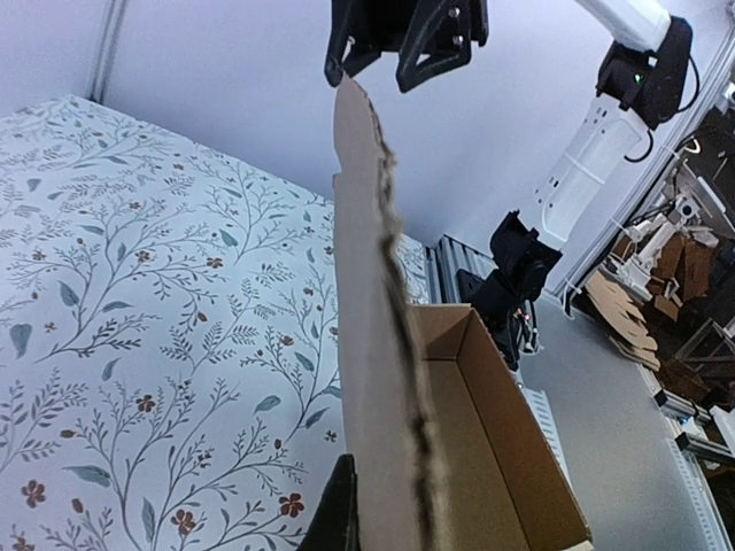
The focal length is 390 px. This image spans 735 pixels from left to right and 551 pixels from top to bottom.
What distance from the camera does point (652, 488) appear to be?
386 millimetres

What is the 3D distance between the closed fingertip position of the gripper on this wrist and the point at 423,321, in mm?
172

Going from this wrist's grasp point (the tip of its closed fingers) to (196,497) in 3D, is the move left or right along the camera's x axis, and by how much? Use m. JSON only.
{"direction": "left", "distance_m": 0.106}

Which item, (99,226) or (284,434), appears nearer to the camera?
(284,434)

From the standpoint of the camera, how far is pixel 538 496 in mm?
164

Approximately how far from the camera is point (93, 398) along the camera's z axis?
215 millimetres

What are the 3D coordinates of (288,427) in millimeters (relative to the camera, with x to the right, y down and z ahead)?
(-57, 121, 278)

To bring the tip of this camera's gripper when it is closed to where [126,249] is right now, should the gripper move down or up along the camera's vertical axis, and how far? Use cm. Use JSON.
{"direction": "up", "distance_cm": 7.2}

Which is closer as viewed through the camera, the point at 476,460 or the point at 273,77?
the point at 476,460

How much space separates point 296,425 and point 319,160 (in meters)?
0.469

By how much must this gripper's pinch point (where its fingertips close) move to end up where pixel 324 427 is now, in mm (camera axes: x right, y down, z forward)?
(-32, 72, 199)

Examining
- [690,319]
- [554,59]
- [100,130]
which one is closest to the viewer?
[100,130]

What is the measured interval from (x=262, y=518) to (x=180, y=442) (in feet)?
0.243

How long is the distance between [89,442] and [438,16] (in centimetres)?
33.3

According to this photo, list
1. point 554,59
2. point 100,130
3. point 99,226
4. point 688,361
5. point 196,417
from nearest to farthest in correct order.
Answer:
point 196,417 → point 99,226 → point 100,130 → point 554,59 → point 688,361

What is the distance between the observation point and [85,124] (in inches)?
18.64

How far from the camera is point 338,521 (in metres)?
0.063

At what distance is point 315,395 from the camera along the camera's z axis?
0.314m

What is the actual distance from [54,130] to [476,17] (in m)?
0.569

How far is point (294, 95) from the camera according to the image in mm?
589

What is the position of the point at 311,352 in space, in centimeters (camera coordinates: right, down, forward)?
(-4.8, 7.6, 34.9)

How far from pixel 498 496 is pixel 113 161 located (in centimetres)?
55.1

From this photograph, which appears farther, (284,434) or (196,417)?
(284,434)

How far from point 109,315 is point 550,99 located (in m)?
0.673

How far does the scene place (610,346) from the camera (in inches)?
27.13

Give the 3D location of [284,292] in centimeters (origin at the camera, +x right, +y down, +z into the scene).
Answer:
(-8.3, 2.4, 40.1)

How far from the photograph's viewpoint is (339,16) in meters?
0.203
